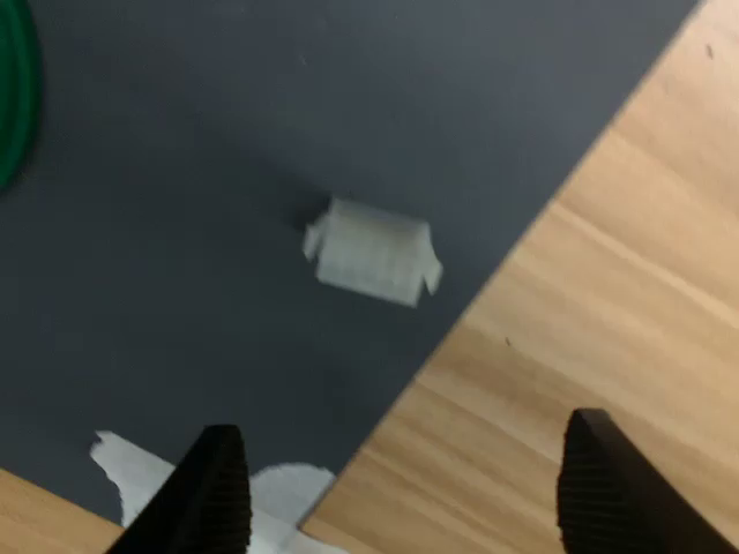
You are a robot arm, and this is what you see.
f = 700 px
<question>Which sits in front relative to the camera, the white terminal seen at x=372, y=251 or pixel x=628, y=508?</question>
<answer>Pixel x=628, y=508.</answer>
<question>What's the depth of pixel x=484, y=274 in this frame?</question>
<answer>18.3 cm.</answer>
<question>What distance is pixel x=83, y=264 from the camera at?</question>
<answer>18.6 cm.</answer>
<question>Looking at this photo, what's the depth of pixel x=419, y=275?</question>
<answer>16.1 cm.</answer>
<question>What's the distance to pixel x=528, y=214 from the camera position?</question>
<answer>17.6 cm.</answer>
<question>Give me the depth of pixel x=99, y=252.</question>
<answer>18.4 cm.</answer>
<question>Quick check: how far is pixel x=419, y=275 from the white terminal seen at x=372, y=251?</question>
<answer>1.2 cm.</answer>
<question>How far is pixel x=311, y=97 from me, looking through this camera?</question>
<answer>16.5 cm.</answer>
